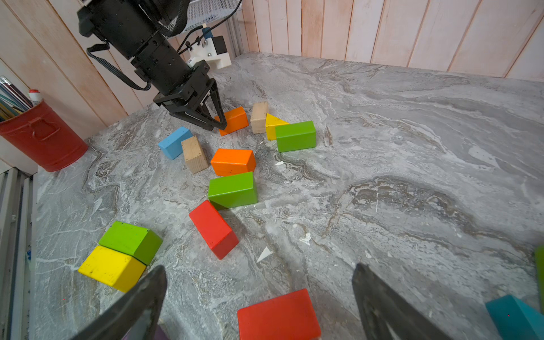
**Question:** sideways offset the red brick at (278,315) vs gripper
**Answer:** right by 0.5 in

**Question:** fingertips to the red brick at (278,315), forward component along the gripper's pointing direction only?
[A] 0.4 in
[B] 0.8 in
**Answer:** B

**Question:** Where does the red brick at (278,315) lie vertically with respect to the gripper's line of approach, according to the wrist camera?
[A] up by 2.9 in
[B] down by 2.9 in
**Answer:** B

